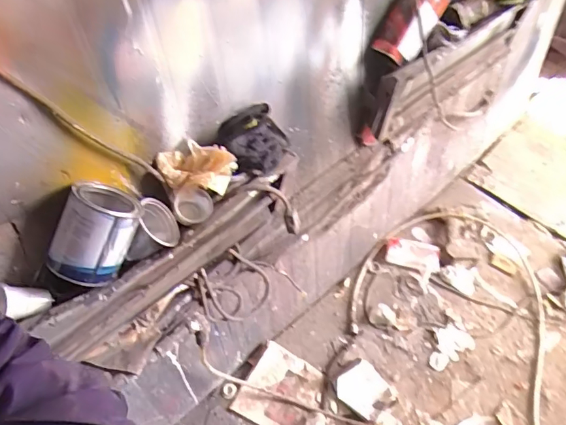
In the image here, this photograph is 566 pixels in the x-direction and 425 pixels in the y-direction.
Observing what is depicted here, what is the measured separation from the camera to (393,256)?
173.0 cm

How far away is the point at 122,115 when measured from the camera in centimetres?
77.5

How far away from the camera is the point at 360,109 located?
1.21 m

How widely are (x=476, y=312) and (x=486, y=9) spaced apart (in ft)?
3.14

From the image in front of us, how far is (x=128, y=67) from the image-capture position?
73.4 cm

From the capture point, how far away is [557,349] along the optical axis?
5.045 feet

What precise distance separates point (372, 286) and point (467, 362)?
0.39 metres

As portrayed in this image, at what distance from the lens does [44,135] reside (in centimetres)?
68.8

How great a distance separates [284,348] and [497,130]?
1366 mm

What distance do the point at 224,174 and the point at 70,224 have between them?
0.901ft

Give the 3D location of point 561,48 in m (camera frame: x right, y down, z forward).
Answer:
(1.401, -0.828, 2.414)

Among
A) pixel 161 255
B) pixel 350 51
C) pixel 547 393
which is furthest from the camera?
pixel 547 393

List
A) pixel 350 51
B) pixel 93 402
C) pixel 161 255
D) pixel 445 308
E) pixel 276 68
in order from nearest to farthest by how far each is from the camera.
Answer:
pixel 93 402 < pixel 161 255 < pixel 276 68 < pixel 350 51 < pixel 445 308

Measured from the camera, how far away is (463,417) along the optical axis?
1418mm

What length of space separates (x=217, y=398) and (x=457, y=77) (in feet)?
3.88

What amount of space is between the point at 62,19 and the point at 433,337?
1400 millimetres

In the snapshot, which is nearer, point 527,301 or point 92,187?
point 92,187

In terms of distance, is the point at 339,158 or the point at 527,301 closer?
the point at 339,158

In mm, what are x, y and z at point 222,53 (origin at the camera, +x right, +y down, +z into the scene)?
(-115, -303, 913)

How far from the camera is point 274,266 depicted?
3.879 ft

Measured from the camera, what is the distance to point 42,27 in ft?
1.98

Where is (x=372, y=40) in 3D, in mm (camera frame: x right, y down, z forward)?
(212, -409, 1138)

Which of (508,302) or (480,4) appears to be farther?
(508,302)
